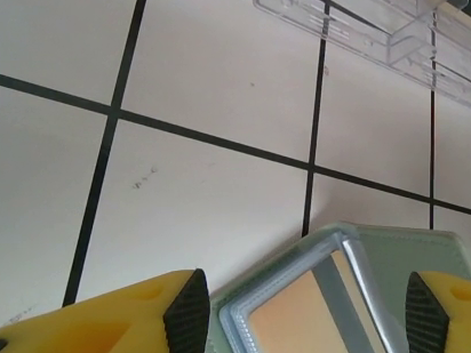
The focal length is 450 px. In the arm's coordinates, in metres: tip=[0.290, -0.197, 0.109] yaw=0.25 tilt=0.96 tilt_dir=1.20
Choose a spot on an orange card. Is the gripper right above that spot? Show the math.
Orange card: at (303, 342)
Where the gripper would land: (134, 273)
Gap right in the picture ≈ 0.074 m
Gap up in the picture ≈ -0.030 m
Picture right, in the arm's axes = (cos(yaw), sin(yaw)) = (cos(0.25), sin(0.25)) = (0.969, 0.247)
Picture up, in the arm's axes = (-sin(yaw), cos(yaw)) = (-0.247, 0.969)
Move = gap right * picture right + gap up * picture up = 0.074 * (0.969, 0.247) + (-0.030) * (-0.247, 0.969) = (0.079, -0.011) m
Goal = tip + move = (0.290, -0.197) + (0.079, -0.011) = (0.369, -0.208) m
Distance to move = sqrt(0.079^2 + (-0.011)^2) = 0.080 m
Lined up (within 0.02 m)? 0.080 >= 0.02, so no
